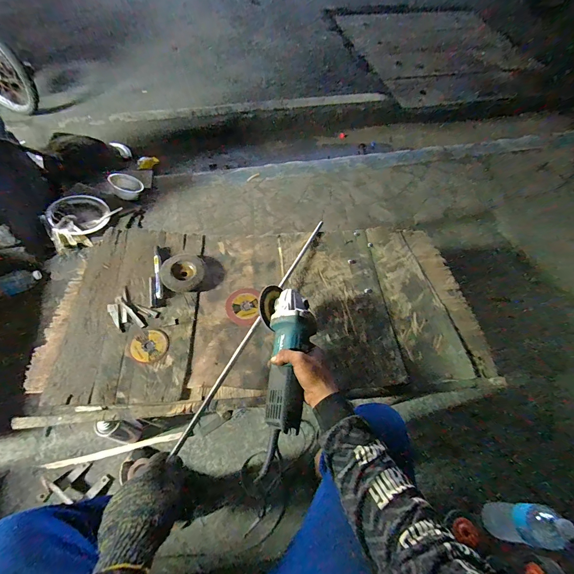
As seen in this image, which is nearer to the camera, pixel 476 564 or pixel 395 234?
pixel 476 564

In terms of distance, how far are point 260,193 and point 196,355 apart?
1.000 meters

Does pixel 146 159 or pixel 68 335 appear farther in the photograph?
pixel 146 159

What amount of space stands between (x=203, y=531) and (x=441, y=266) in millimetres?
910

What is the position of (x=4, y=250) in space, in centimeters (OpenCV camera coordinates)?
(-95.4, -12.5, 104.6)

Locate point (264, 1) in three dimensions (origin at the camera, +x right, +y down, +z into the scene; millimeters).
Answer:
(-150, -1898, 2056)

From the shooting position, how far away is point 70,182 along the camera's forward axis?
54.83 inches

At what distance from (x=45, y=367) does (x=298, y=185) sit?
1211 millimetres

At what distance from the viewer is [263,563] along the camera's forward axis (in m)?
0.764

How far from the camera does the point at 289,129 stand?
1.956m

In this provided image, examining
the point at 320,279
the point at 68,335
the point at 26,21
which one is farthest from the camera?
the point at 26,21

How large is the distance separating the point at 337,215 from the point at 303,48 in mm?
1511

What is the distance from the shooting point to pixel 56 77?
5.543ft

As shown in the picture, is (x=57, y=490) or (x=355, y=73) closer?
(x=57, y=490)

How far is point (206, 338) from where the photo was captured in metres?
0.671

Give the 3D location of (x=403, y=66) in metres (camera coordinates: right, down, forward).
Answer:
(0.873, -1.658, 2.328)

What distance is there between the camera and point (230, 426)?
36.96 inches

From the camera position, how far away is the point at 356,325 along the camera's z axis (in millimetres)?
703

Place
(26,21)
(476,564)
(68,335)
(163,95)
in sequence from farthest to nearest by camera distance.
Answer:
(163,95)
(26,21)
(68,335)
(476,564)

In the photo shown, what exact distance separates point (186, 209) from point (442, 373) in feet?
3.803

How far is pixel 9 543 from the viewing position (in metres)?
0.434

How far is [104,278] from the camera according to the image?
0.696 meters

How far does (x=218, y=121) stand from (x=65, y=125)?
87.9cm
